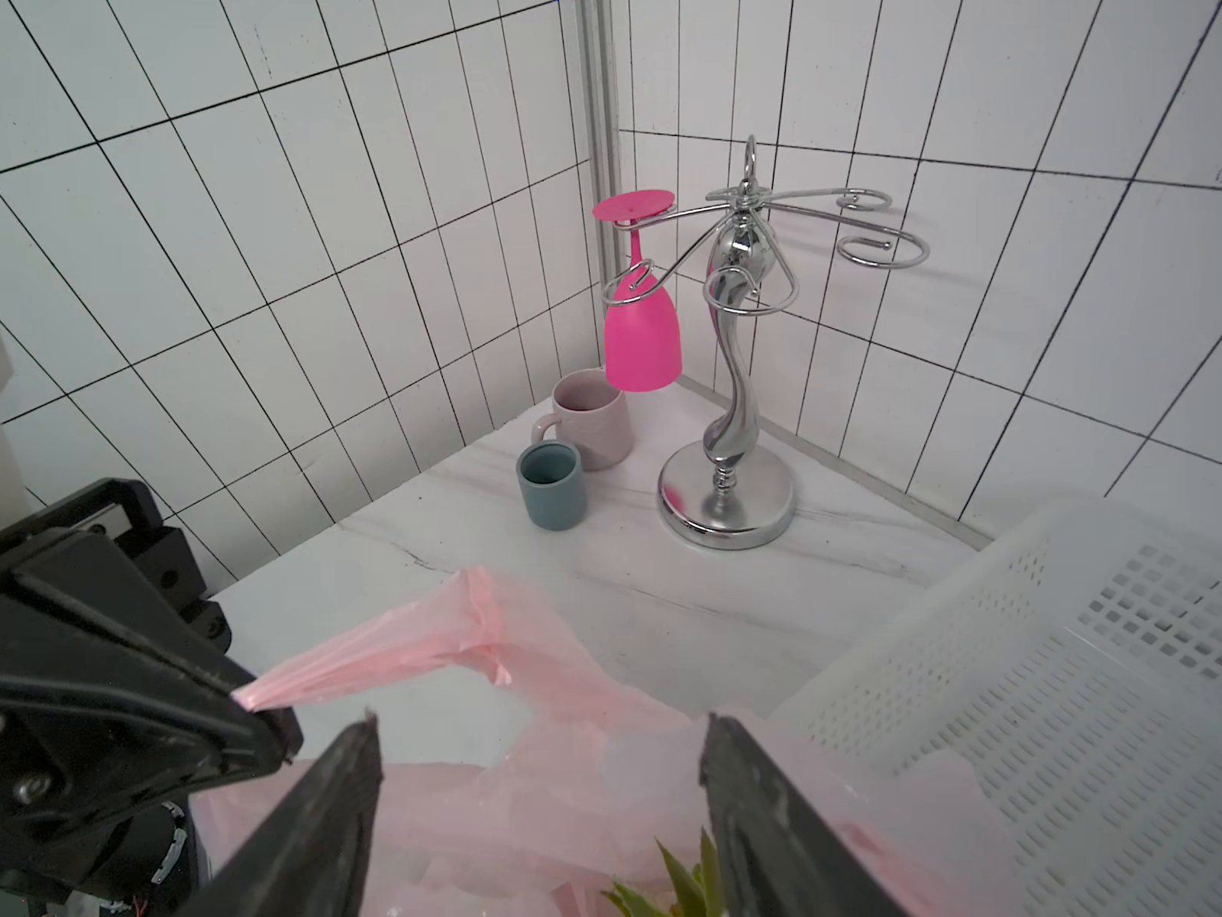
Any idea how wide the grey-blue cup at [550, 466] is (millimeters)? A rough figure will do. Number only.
69

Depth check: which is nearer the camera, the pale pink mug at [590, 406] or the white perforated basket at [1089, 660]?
white perforated basket

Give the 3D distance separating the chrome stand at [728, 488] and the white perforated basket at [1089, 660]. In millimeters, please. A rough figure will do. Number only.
300

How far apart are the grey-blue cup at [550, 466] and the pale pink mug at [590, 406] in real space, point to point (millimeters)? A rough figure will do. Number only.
112

